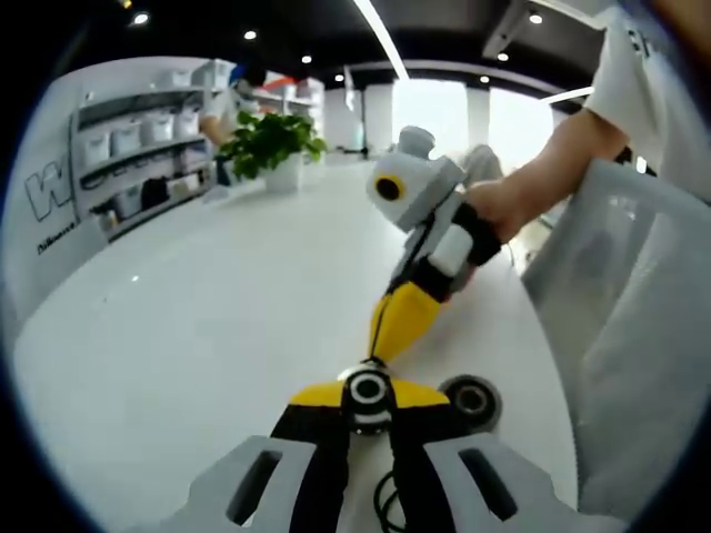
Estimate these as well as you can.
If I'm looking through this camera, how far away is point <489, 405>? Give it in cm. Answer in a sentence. That's 10.2 centimetres.
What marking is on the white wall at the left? A large dark letter W with smaller text below
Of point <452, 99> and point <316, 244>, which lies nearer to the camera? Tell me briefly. Closer: point <316, 244>
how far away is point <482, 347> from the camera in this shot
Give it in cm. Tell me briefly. 16.5 centimetres or so.
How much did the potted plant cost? I can't tell the plant's price from a photo.
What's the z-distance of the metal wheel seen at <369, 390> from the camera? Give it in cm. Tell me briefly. Roughly 12.2 centimetres from the viewpoint.
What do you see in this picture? My gripper is holding a round metal part over a white table while a person holds another yellow-tipped gripper device nearby, with a potted plant and shelves in the background.
